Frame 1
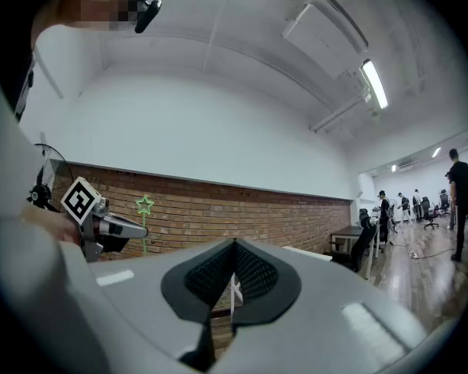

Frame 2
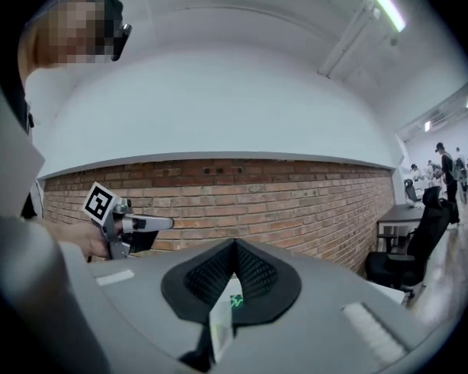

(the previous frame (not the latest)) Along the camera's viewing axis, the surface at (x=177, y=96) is 40.9 inches out.
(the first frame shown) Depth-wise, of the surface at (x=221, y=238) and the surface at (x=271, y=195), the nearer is the surface at (x=221, y=238).
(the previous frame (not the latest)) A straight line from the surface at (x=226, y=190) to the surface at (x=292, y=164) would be 37.2 inches long.
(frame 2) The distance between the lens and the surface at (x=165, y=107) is 21.7 inches.
